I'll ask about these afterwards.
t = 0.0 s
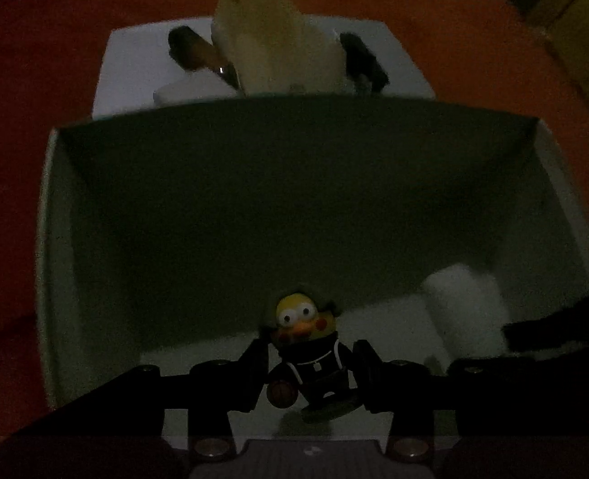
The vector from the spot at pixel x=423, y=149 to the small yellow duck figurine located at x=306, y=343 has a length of 17.0 centimetres.
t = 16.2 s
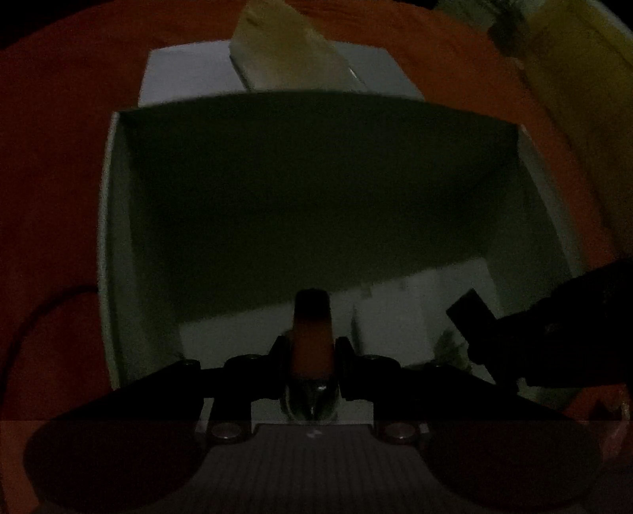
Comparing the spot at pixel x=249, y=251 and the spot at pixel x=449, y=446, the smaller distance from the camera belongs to the spot at pixel x=449, y=446.
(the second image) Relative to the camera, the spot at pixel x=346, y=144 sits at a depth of 18.7 centimetres.
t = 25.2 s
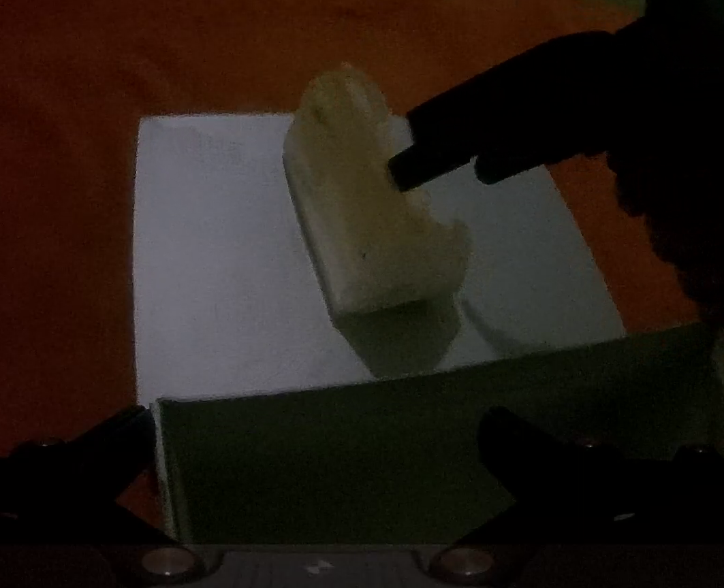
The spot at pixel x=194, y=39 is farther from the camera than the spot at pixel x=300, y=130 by 12.4 centimetres.
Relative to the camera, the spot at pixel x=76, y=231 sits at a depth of 32.3 centimetres.
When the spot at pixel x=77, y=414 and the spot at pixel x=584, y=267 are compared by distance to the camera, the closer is the spot at pixel x=77, y=414.
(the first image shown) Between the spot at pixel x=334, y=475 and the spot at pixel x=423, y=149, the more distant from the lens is the spot at pixel x=423, y=149.
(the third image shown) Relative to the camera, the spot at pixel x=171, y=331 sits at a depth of 28.4 centimetres.
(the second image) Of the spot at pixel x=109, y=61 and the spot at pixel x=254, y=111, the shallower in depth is the spot at pixel x=254, y=111.
